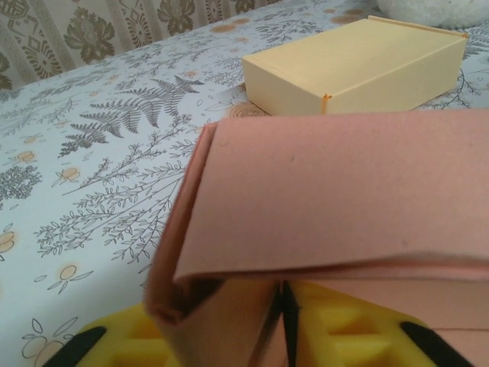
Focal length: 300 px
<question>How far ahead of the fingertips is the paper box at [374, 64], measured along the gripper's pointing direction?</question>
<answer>I'd say 16.2 cm.</answer>
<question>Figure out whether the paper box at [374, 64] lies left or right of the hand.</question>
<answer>Hmm, right.</answer>
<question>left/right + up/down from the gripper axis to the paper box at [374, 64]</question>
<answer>The gripper should go 9.0 cm right and 5.6 cm up.</answer>
